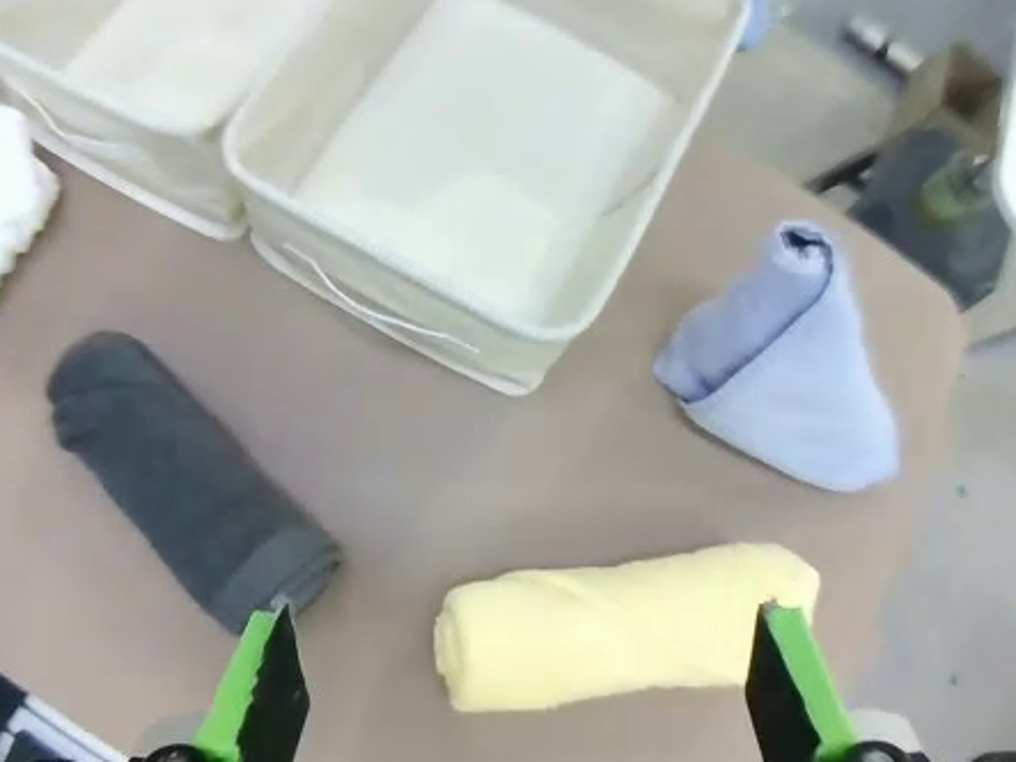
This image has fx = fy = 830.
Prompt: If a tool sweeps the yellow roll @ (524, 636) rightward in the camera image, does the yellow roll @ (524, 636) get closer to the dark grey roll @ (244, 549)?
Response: No

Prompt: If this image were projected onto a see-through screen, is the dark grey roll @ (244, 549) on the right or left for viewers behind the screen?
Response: Right

